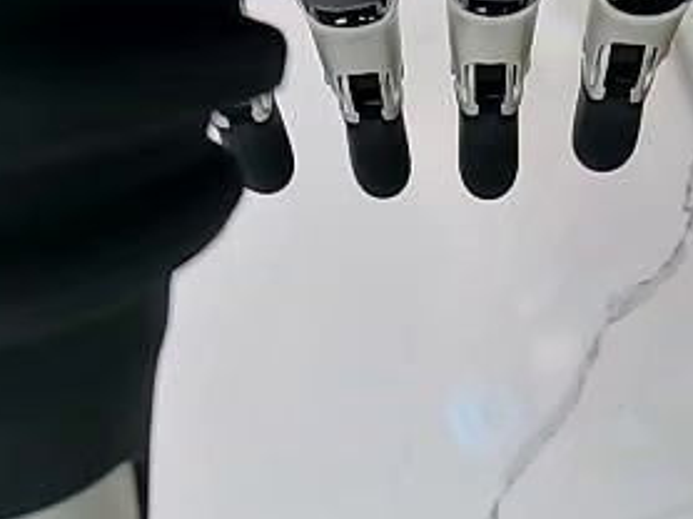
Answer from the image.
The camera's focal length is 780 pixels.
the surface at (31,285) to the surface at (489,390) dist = 22.7 inches
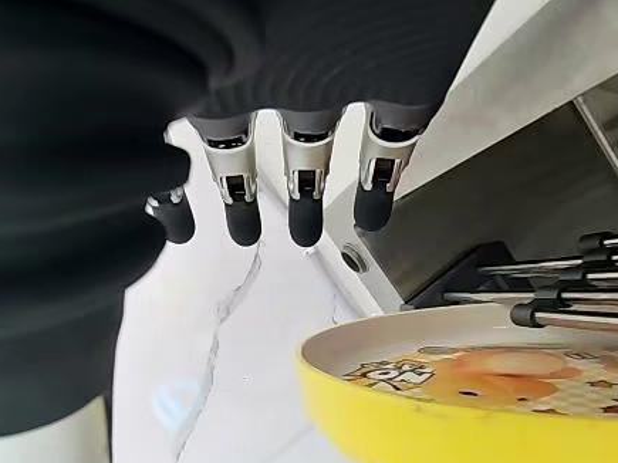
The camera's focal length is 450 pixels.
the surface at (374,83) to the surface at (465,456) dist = 3.0 inches
